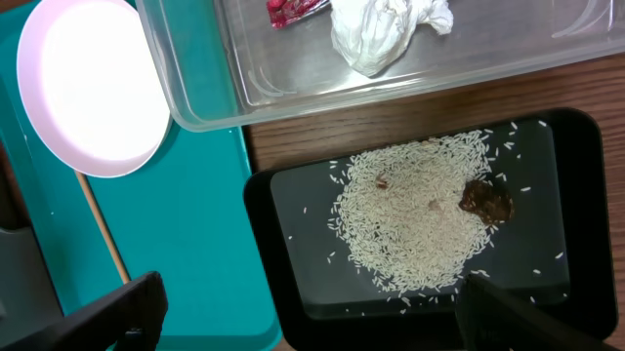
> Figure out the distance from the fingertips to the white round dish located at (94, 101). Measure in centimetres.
35.9 centimetres
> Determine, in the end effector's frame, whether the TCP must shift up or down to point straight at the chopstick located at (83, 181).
down
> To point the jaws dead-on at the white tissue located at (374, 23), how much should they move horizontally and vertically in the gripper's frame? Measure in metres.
right by 0.043 metres / up by 0.075 metres
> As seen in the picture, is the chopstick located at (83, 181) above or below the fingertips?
above
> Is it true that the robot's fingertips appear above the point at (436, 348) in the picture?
yep
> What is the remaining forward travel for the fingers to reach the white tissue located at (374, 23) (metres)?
0.167 metres
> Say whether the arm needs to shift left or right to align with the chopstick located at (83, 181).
left
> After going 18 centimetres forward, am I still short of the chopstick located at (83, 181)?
yep
